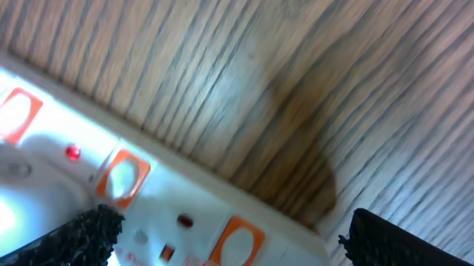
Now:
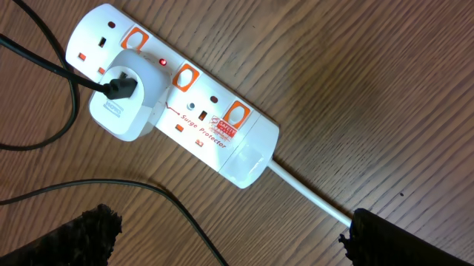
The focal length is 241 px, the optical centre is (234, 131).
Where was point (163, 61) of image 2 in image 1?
[74, 150]
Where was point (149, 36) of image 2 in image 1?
[45, 101]
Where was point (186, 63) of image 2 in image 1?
[121, 148]
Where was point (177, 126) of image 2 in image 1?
out of view
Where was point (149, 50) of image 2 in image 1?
[45, 133]
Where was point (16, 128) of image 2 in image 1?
out of view
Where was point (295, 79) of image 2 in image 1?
[352, 150]
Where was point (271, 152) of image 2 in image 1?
out of view
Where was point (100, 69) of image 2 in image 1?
out of view
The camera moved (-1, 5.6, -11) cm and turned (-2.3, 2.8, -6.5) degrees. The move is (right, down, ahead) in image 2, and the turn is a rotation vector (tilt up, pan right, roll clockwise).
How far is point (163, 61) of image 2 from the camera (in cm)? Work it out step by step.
In image 1: (74, 150)
Lens distortion: small
Corrected for the turn = (74, 150) rotated by (2.3, -2.8, 6.5) degrees = (56, 121)
Shift in x = 56 − 163 = -107 px
Pixels from centre = 56 − 234 = -178 px
Depth = (focal length × move right − pixels from centre × move ahead) / shift = (241 × (-1) − (-178) × (-11)) / (-107) = (-241 − 1958) / (-107) = -2199 / (-107) = 20.6 cm
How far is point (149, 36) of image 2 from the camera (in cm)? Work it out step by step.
In image 1: (45, 101)
Lens distortion: small
Corrected for the turn = (45, 101) rotated by (2.3, -2.8, 6.5) degrees = (29, 67)
Shift in x = 29 − 149 = -120 px
Pixels from centre = 29 − 234 = -205 px
Depth = (focal length × move right − pixels from centre × move ahead) / shift = (241 × (-1) − (-205) × (-11)) / (-120) = (-241 − 2255) / (-120) = -2496 / (-120) = 20.8 cm
